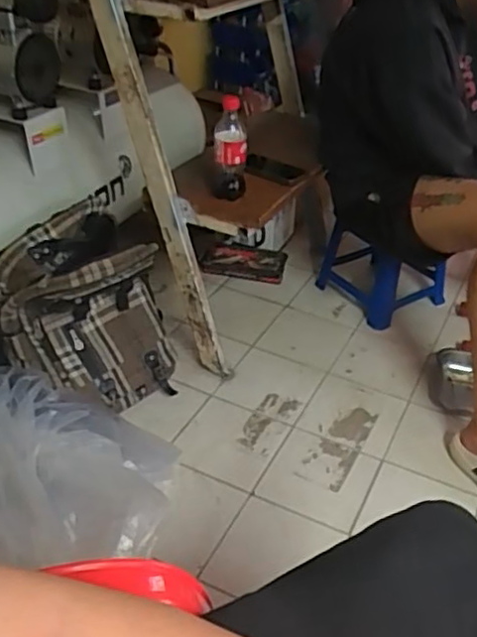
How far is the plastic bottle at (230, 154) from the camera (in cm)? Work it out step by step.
Edge pixels: (230, 94), (230, 201)
Real size ≈ 20.4 cm
Size in pixels = 201 − 94 = 107 px
Focal length ≈ 640 px
Distance from the camera = focal length × real size ÷ size in pixels = 640 × 20.4 ÷ 107 = 122.0 cm
